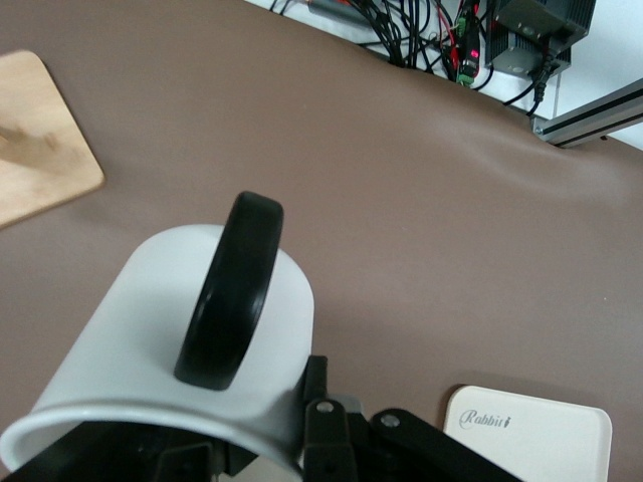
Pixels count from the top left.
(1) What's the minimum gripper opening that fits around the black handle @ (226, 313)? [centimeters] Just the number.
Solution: 1.5
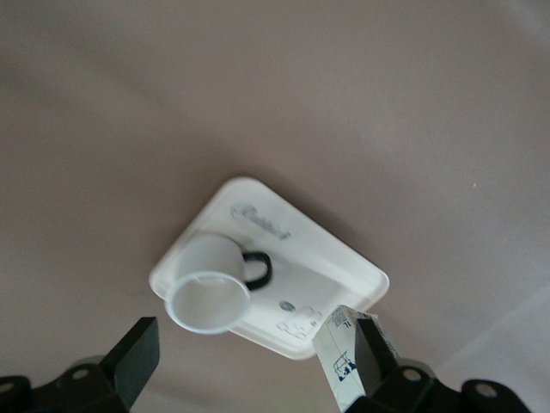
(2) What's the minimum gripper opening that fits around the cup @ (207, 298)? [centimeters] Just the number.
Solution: 9.2
